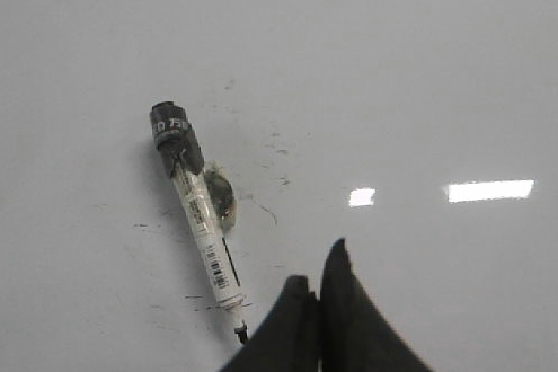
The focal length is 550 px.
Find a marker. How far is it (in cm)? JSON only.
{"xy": [174, 136], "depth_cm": 29.2}
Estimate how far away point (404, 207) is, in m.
0.322
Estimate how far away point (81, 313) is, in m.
0.306
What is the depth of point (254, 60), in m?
0.334
